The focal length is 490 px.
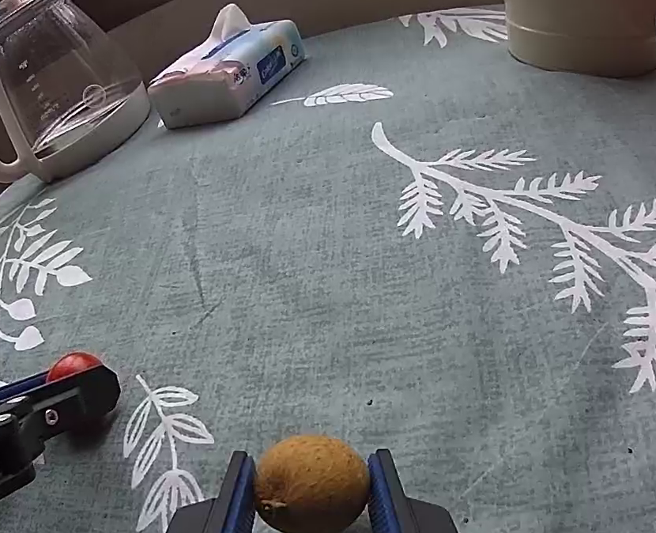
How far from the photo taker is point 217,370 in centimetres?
18.0

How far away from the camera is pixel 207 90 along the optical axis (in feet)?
1.24

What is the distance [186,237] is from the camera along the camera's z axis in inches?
10.29

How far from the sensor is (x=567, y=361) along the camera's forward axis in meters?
0.14

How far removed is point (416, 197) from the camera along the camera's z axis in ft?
0.73

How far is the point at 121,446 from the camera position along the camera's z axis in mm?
164

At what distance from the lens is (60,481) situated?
159 millimetres

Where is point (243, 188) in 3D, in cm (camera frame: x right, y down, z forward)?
(-4.9, -4.6, 28.0)

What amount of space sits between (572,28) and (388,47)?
180mm

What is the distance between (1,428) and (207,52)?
37.9 cm

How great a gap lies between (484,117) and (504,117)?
1.2cm

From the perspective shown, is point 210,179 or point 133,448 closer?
point 133,448

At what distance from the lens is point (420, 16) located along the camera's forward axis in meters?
0.45

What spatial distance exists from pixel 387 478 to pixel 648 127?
9.54 inches

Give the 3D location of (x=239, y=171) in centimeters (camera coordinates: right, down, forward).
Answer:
(-5.4, -5.9, 29.4)

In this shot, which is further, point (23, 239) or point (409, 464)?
point (23, 239)

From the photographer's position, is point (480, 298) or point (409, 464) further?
point (480, 298)

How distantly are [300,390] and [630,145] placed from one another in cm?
20.5

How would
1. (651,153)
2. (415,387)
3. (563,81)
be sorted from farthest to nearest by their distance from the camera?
1. (563,81)
2. (651,153)
3. (415,387)

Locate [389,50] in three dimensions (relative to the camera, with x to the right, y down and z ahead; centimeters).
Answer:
(5.6, -20.0, 41.4)

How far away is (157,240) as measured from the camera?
0.888ft

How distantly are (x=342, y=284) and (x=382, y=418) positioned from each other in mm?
65

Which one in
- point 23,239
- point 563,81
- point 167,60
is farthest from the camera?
point 167,60
